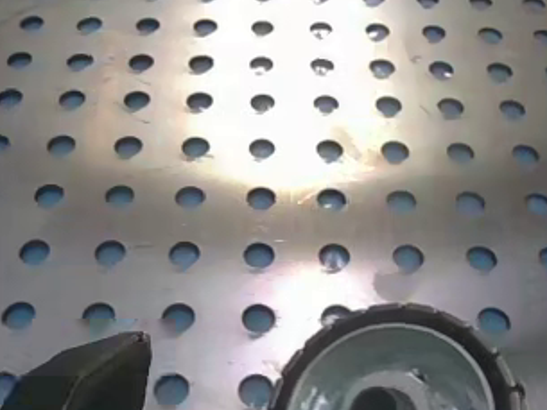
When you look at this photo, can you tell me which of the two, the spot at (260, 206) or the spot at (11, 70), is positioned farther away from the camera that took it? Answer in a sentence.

For the spot at (260, 206) versus the spot at (11, 70), the deeper object is the spot at (11, 70).

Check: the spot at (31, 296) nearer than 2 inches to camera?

No

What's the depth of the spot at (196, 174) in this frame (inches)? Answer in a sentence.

The camera is separated from the spot at (196, 174) by 6.0 inches.

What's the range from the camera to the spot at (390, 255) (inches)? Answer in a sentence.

The spot at (390, 255) appears at a camera distance of 5.5 inches.

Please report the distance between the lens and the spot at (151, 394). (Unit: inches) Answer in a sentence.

Measured from the camera, the spot at (151, 394) is 4.7 inches away.

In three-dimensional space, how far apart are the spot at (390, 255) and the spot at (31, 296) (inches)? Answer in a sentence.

distance from the spot at (390, 255) to the spot at (31, 296) is roughly 2.7 inches

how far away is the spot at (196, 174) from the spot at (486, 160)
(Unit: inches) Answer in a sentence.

The spot at (196, 174) lies at a distance from the spot at (486, 160) of about 2.5 inches.

